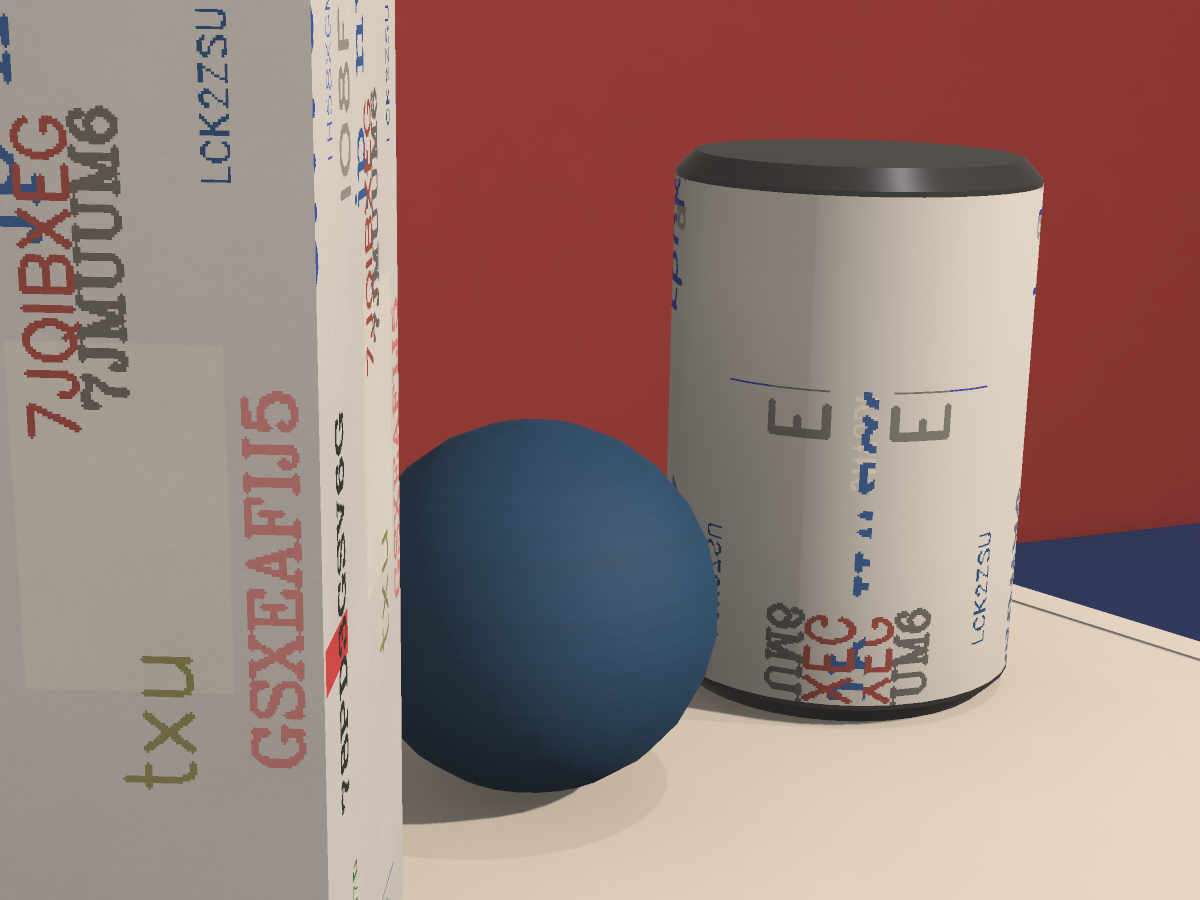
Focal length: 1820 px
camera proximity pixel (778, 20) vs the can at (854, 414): the can at (854, 414)
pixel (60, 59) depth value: 0.194 metres
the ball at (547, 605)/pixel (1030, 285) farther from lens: pixel (1030, 285)
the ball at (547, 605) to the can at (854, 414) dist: 0.082 metres
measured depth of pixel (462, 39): 2.777 metres
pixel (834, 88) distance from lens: 3.034 metres
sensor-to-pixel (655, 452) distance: 3.068 metres
